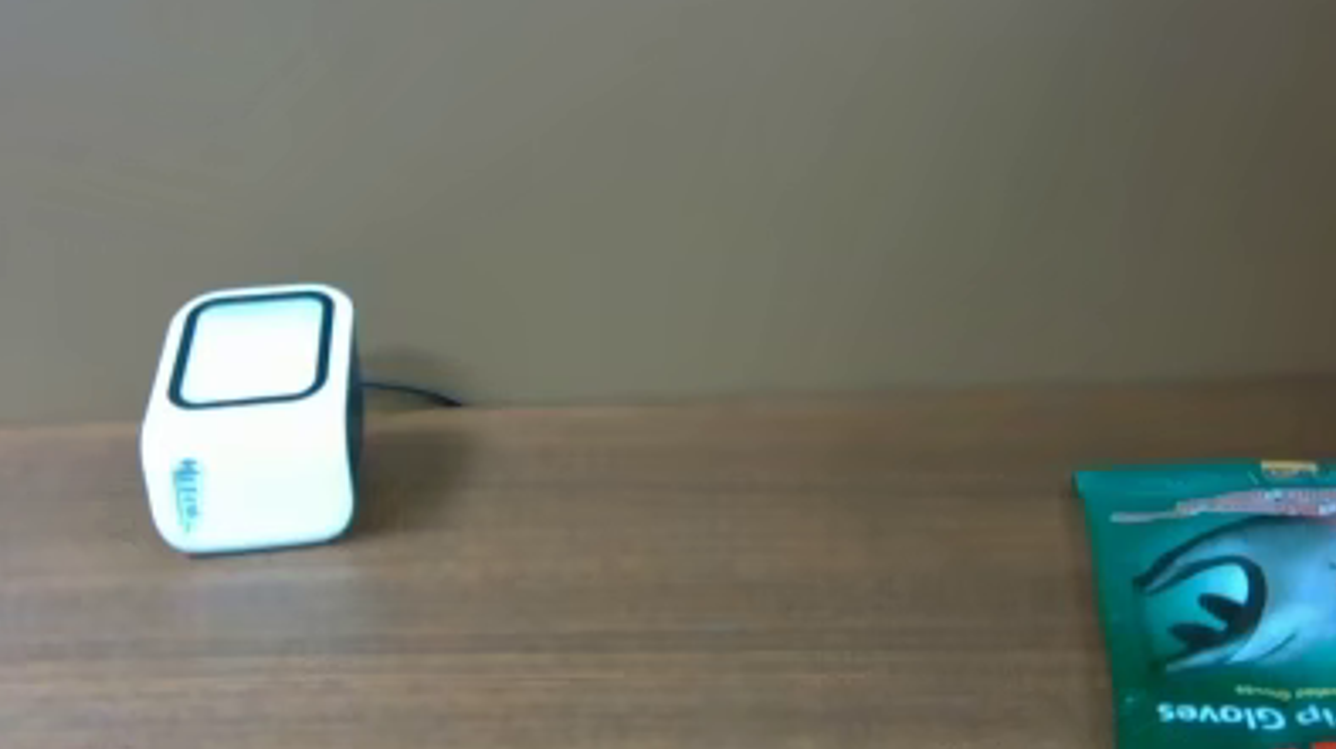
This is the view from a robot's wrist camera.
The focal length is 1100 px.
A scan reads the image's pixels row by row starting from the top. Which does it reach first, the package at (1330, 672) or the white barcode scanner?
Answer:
the white barcode scanner
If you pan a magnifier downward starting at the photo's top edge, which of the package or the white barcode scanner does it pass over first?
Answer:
the white barcode scanner
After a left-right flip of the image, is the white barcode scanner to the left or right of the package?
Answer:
right
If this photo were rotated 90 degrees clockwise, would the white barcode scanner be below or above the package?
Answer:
above
